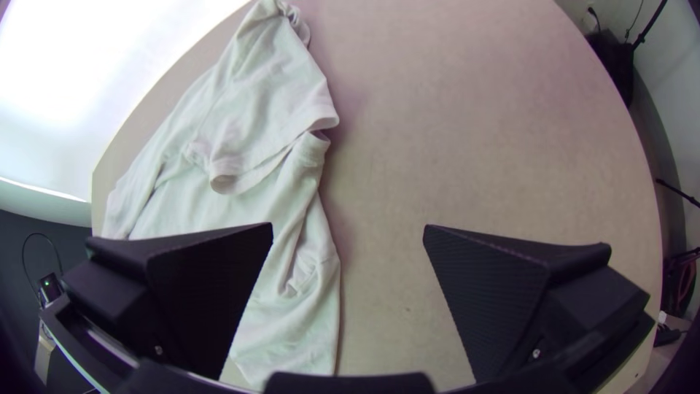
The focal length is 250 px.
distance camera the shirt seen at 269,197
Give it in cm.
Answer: 22.7 cm
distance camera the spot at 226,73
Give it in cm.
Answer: 27.7 cm
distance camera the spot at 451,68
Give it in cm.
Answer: 20.1 cm
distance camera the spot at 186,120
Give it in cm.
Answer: 30.0 cm
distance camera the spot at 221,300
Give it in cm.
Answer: 6.5 cm
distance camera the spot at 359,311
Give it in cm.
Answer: 18.7 cm
